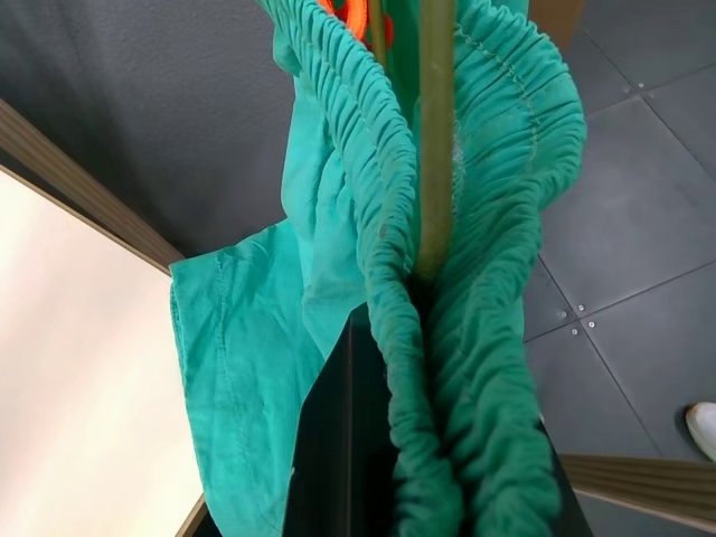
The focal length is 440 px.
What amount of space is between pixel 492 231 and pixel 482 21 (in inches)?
1.88

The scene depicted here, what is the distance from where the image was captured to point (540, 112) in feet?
0.28

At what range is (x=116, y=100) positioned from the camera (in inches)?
21.60

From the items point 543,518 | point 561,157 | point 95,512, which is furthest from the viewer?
point 95,512

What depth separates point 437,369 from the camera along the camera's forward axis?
6.4 centimetres

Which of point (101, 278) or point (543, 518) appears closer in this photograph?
point (543, 518)

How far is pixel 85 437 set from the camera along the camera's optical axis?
0.850ft

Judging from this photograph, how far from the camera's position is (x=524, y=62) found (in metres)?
0.09

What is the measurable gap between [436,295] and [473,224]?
1.4 cm

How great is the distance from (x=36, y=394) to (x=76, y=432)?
40 millimetres

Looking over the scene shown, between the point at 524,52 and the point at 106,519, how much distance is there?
293 mm

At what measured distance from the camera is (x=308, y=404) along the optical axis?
0.07 meters

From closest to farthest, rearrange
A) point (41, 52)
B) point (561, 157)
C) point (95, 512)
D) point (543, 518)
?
point (543, 518) → point (561, 157) → point (95, 512) → point (41, 52)

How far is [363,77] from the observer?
3.55 inches

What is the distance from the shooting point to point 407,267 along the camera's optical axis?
0.07 meters

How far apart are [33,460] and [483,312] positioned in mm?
304

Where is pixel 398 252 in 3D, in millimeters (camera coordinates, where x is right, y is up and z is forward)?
(7, 3, 70)

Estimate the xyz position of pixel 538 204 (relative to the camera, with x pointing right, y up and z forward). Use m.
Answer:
(0.030, 0.010, 0.070)

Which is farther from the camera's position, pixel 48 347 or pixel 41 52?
pixel 41 52

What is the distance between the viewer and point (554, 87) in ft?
0.29

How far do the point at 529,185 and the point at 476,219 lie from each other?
0.01 meters

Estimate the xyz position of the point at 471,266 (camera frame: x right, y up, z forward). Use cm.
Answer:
(1.8, 0.0, 6.8)

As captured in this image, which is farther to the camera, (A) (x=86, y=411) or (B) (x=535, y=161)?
(A) (x=86, y=411)
